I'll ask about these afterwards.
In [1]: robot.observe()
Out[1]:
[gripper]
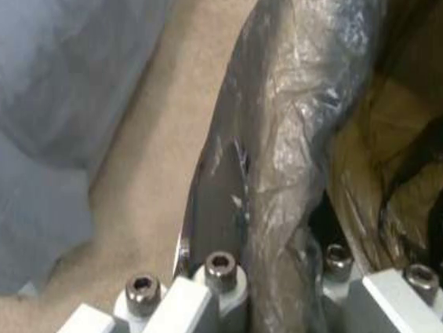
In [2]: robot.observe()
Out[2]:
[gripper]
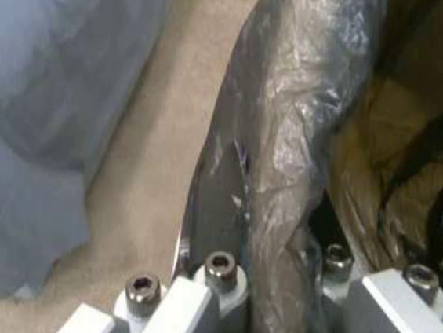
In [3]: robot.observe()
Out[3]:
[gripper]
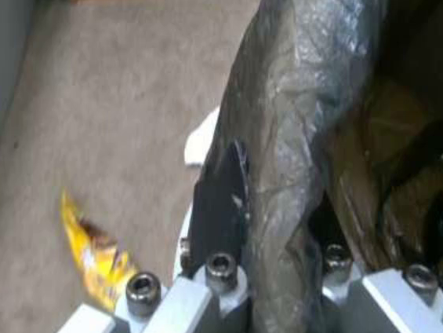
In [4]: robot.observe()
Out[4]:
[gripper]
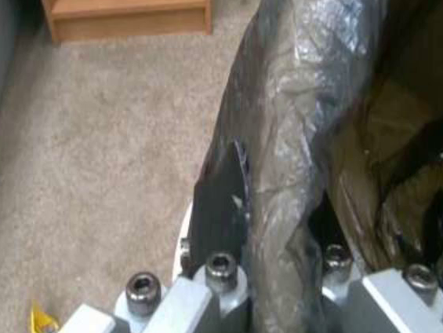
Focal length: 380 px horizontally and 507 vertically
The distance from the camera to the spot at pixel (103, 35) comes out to 91 cm.
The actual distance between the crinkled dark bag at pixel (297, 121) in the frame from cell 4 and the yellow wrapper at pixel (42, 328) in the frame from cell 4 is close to 51 cm.
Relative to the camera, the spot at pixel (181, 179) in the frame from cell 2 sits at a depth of 67 cm.
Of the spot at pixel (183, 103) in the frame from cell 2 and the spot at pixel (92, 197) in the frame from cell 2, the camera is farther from the spot at pixel (183, 103) in the frame from cell 2.
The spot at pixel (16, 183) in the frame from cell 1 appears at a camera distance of 38 cm.
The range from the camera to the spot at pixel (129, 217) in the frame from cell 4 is 63 cm.
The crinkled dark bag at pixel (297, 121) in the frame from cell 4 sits 10 cm from the camera.
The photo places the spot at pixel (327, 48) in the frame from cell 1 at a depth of 11 cm.
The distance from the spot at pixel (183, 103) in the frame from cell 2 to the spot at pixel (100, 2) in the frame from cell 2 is 27 cm.
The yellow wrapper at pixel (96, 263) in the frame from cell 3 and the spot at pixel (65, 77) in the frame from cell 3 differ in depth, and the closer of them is the yellow wrapper at pixel (96, 263) in the frame from cell 3.
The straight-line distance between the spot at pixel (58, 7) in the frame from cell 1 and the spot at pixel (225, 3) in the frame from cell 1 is 57 cm.
